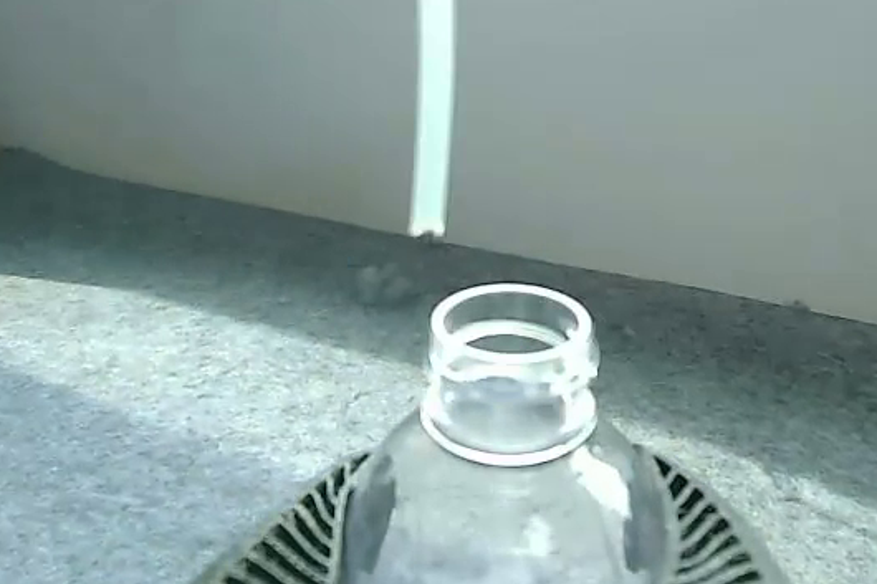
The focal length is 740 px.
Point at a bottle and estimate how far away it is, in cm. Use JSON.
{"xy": [508, 538], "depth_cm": 9.4}
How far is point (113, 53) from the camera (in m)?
0.580
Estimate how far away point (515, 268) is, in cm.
49.7
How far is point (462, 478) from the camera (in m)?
0.100
